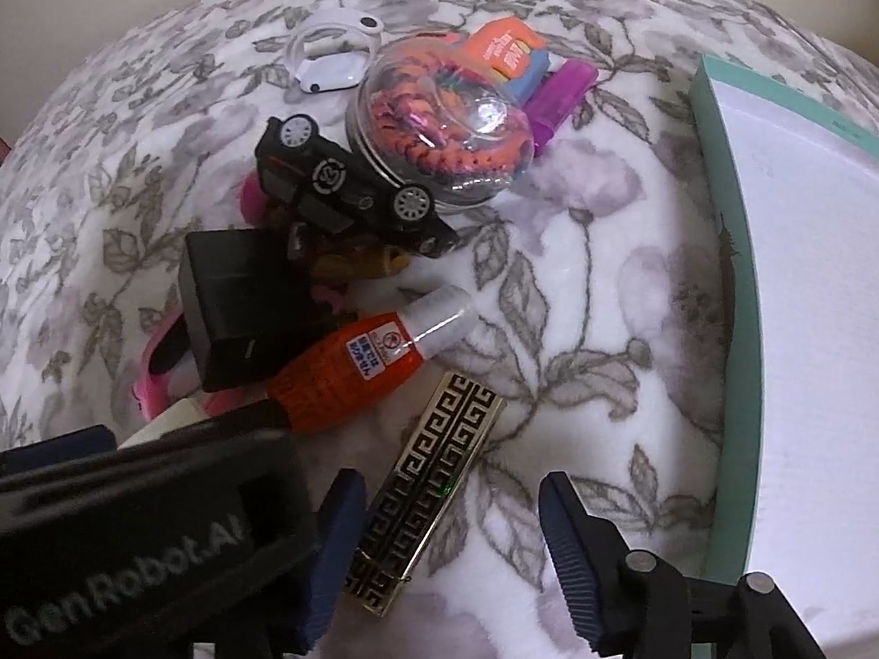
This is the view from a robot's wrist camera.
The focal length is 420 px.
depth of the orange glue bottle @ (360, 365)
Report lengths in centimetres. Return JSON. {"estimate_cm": 13.0}
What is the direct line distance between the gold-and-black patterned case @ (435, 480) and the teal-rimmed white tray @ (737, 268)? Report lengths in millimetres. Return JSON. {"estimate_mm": 128}
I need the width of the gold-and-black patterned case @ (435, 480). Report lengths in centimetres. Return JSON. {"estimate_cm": 2.0}
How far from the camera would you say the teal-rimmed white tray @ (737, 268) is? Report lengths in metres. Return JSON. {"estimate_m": 0.123}
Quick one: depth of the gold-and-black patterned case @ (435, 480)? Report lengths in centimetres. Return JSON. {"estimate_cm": 12.2}
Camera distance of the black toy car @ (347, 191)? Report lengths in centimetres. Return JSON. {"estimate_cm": 11.0}
